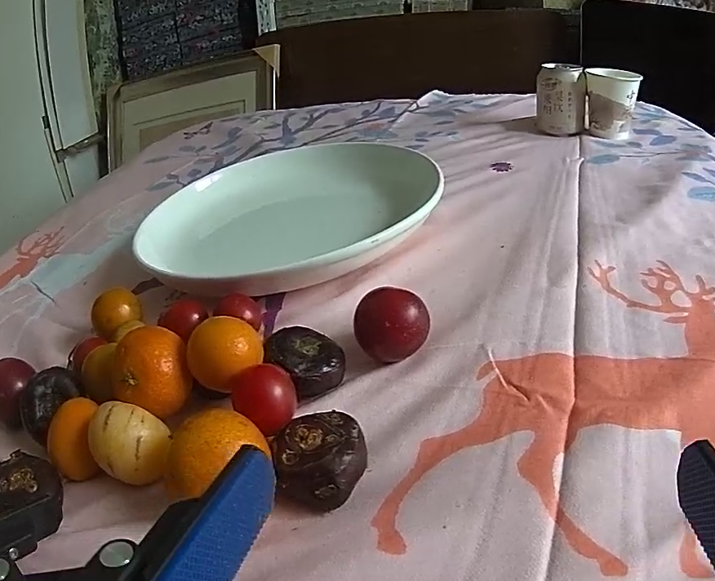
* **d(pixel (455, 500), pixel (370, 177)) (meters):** 0.341
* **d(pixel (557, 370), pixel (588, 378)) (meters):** 0.017
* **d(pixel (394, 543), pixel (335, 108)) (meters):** 0.737
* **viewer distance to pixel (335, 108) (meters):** 0.789
